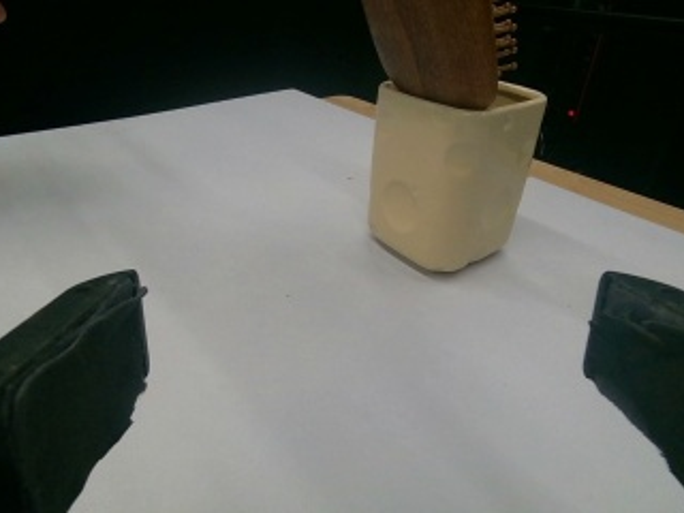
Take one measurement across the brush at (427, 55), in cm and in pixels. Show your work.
Actual size: about 6.4 cm
Edge pixels: (379, 55), (496, 55)
Apparent size = 496 - 379 = 117 px
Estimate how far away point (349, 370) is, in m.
0.238
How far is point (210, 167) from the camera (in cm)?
44.8
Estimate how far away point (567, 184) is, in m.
0.467
